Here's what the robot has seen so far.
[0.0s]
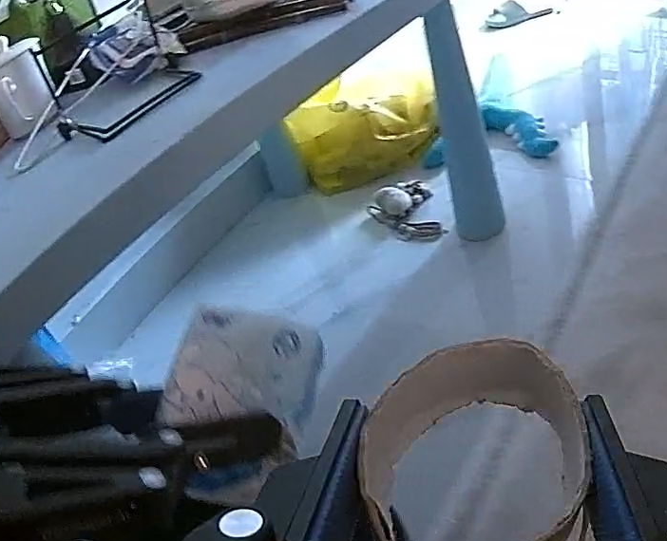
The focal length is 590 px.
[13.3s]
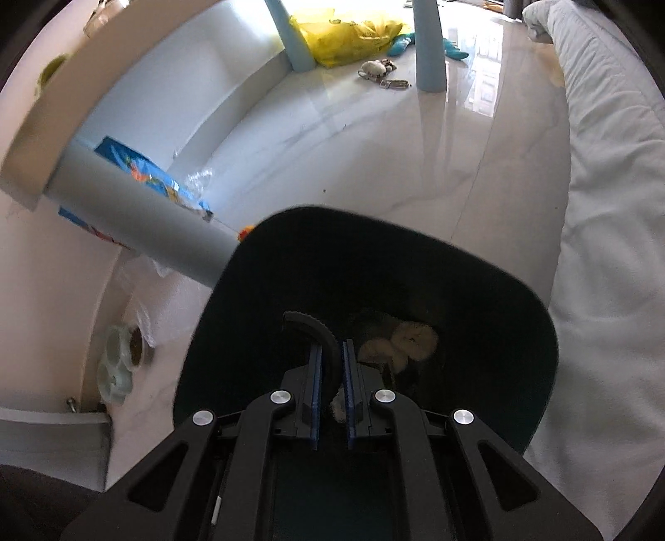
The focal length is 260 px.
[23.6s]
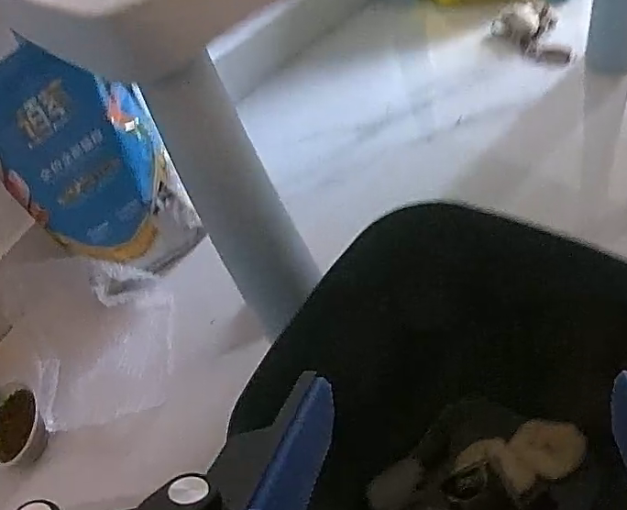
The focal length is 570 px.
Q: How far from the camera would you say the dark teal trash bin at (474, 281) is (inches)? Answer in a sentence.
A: Seen from the camera, the dark teal trash bin at (474, 281) lies at a depth of 14.6 inches.
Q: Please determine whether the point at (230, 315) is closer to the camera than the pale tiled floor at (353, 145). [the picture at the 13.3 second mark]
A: Yes
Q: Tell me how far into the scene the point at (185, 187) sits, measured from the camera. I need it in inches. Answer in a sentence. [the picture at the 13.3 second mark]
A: From the lens, the point at (185, 187) is about 22.4 inches away.
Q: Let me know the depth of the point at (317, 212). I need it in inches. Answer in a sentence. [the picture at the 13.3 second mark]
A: The distance between the camera and the point at (317, 212) comes out to 6.1 inches.
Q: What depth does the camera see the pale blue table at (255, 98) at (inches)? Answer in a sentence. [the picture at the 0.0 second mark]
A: The distance between the lens and the pale blue table at (255, 98) is 19.8 inches.
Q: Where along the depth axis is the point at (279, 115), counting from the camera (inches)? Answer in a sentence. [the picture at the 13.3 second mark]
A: The estimated depth of the point at (279, 115) from the camera is 23.8 inches.
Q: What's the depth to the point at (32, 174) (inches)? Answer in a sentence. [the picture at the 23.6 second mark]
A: The depth of the point at (32, 174) is 24.9 inches.
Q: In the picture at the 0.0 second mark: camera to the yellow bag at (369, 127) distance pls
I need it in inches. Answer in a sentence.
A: The z-distance from the camera to the yellow bag at (369, 127) is 43.8 inches.
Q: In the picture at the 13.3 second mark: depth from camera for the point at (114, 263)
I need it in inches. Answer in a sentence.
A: The point at (114, 263) sits 20.7 inches from the camera.
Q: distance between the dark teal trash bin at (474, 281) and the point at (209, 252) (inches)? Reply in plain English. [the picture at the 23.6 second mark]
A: Straight-line distance, the dark teal trash bin at (474, 281) to the point at (209, 252): 18.4 inches.
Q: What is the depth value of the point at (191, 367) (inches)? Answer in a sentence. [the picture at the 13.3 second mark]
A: The depth of the point at (191, 367) is 6.1 inches.
